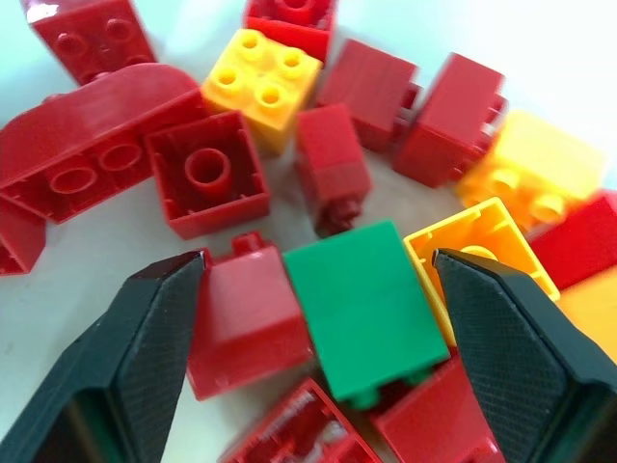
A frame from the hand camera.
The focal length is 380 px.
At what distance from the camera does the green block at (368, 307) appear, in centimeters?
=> 9.7 cm
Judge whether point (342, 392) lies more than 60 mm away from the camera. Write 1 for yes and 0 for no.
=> 1
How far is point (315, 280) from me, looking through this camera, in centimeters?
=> 9.9 cm
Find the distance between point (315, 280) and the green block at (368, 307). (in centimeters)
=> 1.5 cm
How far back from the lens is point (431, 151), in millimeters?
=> 123 mm
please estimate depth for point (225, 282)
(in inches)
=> 3.9 in
